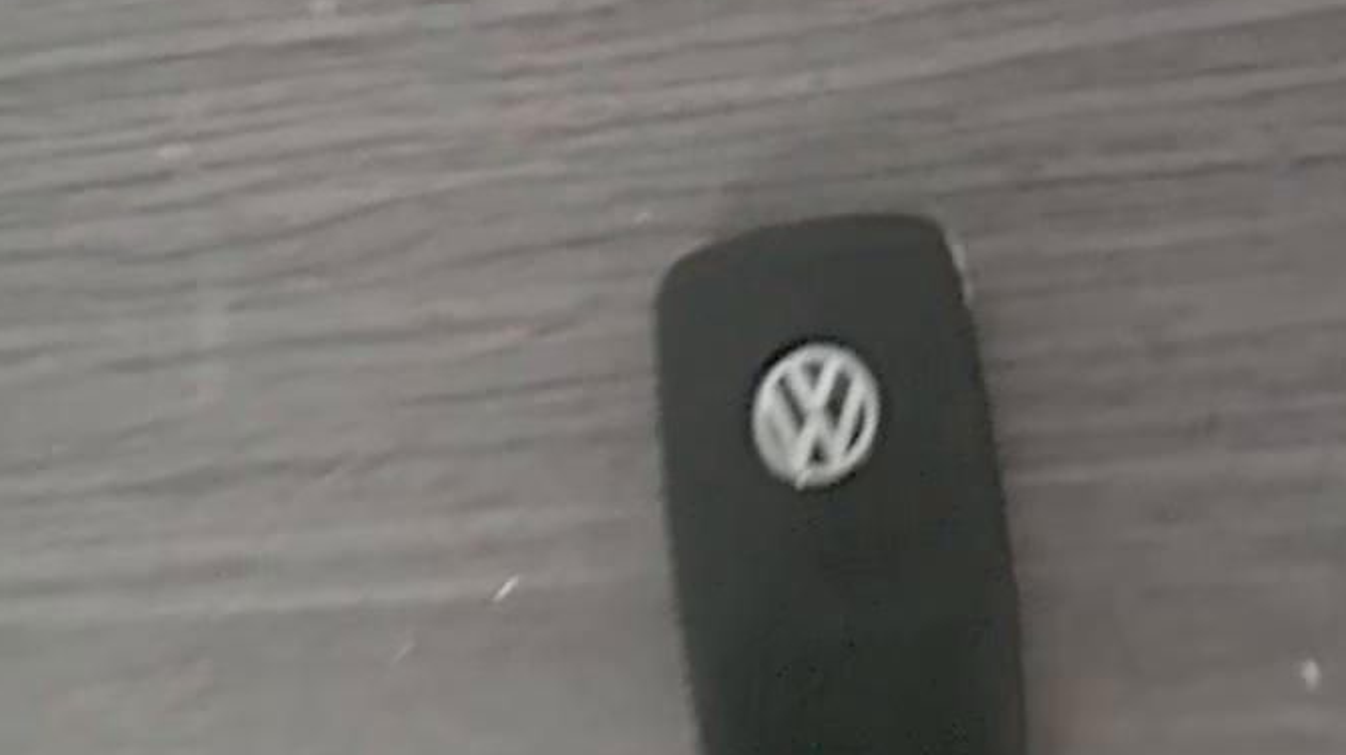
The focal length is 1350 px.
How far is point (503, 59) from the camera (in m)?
0.156
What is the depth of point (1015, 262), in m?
0.145
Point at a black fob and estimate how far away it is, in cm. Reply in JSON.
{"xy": [820, 388], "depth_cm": 13.0}
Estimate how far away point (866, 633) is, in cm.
13.0
